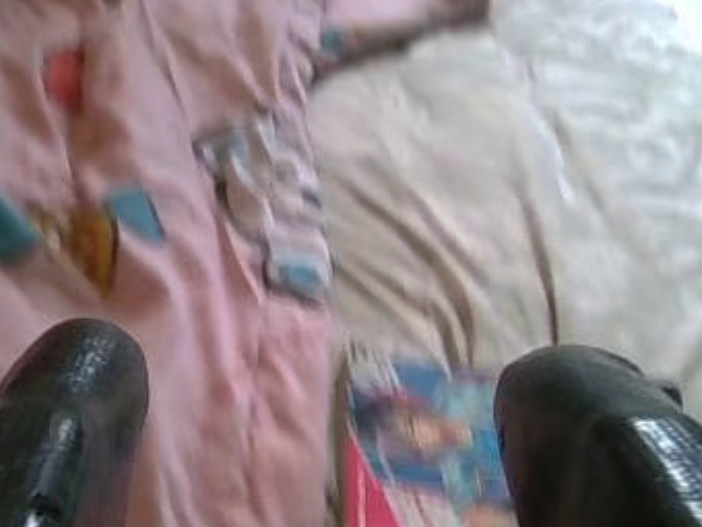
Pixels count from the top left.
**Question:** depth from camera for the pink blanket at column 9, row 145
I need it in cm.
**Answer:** Approx. 53.7 cm.

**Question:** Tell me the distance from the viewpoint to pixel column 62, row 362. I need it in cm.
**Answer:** Approx. 8.6 cm.

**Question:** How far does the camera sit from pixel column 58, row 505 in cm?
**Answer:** Approx. 6.2 cm.

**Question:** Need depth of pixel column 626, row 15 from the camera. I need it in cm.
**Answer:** Approx. 117.7 cm.

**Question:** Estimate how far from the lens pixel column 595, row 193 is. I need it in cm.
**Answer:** Approx. 77.8 cm.

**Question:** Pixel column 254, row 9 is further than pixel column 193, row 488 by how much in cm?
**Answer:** Approx. 36.7 cm.

